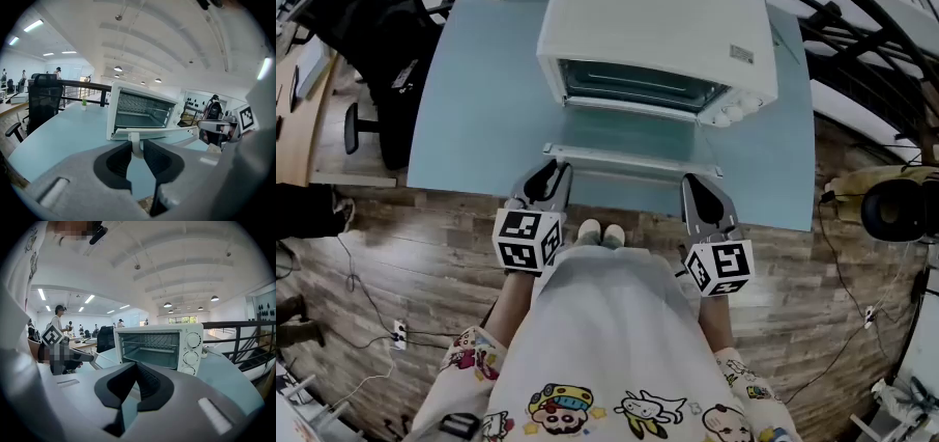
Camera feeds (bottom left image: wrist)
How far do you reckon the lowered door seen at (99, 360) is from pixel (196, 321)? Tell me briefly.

Around 6.62 m, point to point.

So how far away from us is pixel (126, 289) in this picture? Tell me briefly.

Somewhere near 2.91 m.

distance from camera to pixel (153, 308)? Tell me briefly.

Looks like 5.39 m.

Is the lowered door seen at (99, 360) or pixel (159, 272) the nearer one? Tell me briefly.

The lowered door seen at (99, 360), it seems.

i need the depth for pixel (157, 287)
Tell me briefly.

I'd say 3.64 m.

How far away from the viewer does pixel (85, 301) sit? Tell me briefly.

Maybe 3.15 m.

